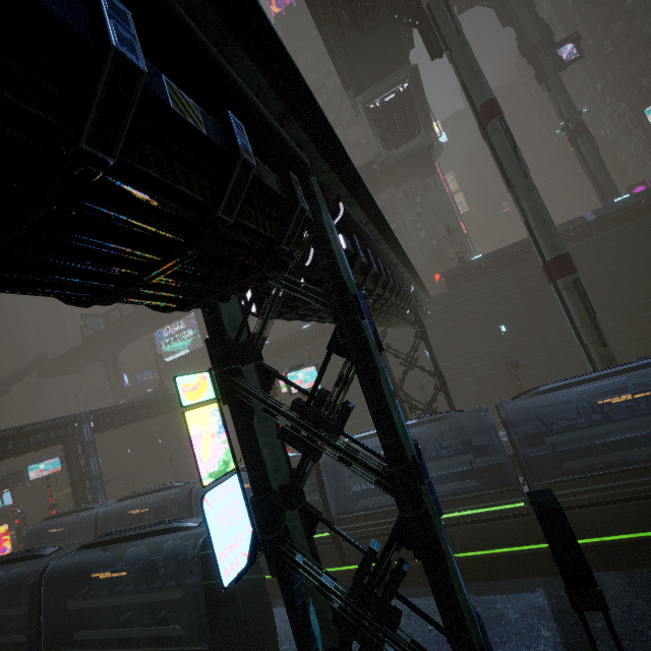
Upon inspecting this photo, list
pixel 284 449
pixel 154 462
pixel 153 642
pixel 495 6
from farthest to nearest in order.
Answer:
pixel 154 462
pixel 495 6
pixel 153 642
pixel 284 449

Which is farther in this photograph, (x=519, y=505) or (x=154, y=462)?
(x=154, y=462)

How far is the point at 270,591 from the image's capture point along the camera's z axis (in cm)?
1664

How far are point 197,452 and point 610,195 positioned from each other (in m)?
37.7

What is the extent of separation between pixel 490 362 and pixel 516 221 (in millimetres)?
67157

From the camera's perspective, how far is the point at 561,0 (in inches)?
2046

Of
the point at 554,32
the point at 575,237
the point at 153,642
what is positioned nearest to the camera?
the point at 153,642

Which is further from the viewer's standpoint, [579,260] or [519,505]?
[579,260]

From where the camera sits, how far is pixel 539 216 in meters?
16.2

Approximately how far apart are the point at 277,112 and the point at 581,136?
36.5 m

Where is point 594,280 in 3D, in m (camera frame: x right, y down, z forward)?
(21.48, -3.61, 25.98)

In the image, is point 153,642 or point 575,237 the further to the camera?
point 575,237

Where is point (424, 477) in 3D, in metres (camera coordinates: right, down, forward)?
(1.73, 2.65, 5.68)

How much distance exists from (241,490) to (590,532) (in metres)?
13.3

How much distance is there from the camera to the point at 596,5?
150ft

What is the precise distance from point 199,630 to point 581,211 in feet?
314

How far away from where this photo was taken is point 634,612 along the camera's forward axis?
958cm

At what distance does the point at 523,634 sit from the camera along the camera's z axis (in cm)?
1005

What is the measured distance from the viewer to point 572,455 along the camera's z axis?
13.8 m

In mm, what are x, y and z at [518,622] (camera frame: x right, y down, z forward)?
(6223, 9572, 10508)

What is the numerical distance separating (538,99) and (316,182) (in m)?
89.0

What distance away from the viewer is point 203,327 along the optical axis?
5528 cm

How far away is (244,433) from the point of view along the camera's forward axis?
5.92m
